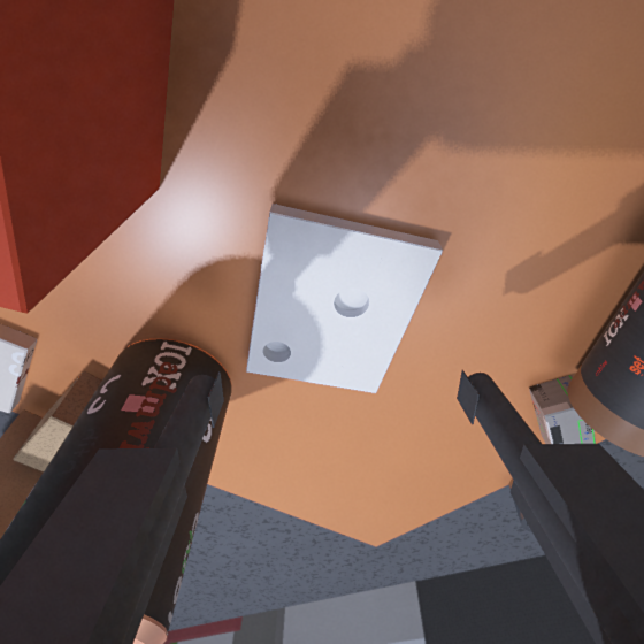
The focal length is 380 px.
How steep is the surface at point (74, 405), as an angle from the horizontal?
90°

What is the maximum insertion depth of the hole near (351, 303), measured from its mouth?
0.2 inches

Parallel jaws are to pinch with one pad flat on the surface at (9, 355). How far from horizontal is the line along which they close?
90°

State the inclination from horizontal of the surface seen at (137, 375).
90°

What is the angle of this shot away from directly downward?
38°

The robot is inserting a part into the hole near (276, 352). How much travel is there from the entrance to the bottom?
0.3 inches

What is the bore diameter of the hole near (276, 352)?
0.6 inches

